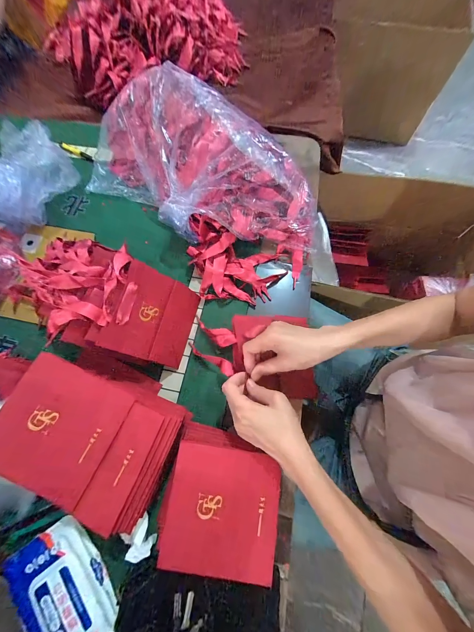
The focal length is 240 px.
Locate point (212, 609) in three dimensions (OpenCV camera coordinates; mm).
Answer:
(-31, 373, 303)

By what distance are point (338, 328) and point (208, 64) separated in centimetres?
83.4

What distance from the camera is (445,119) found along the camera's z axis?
120.4 centimetres

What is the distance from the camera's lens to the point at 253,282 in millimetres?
453

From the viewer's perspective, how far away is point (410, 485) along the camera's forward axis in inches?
11.17

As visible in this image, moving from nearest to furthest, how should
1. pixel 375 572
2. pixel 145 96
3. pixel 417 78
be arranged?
1. pixel 375 572
2. pixel 145 96
3. pixel 417 78

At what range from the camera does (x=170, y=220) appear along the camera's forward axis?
44.7 centimetres

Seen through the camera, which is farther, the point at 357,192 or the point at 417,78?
the point at 417,78

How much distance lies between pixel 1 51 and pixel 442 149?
1829mm

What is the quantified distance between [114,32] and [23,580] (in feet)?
3.855

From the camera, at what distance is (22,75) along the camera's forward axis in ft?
2.482

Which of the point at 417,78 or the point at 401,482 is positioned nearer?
the point at 401,482

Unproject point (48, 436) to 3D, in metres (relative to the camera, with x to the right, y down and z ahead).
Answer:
(-0.229, 0.147, 0.291)

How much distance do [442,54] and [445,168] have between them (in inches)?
20.60

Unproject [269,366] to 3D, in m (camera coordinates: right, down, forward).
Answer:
(0.047, 0.073, 0.345)

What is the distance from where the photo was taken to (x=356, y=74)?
2.872 ft

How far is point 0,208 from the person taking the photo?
45.8 cm

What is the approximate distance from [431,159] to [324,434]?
1.517 meters

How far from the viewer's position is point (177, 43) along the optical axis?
0.643m

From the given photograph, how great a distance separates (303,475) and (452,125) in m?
1.824

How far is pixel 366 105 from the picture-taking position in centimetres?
103.1

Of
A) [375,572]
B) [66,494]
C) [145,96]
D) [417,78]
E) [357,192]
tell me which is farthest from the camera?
[417,78]
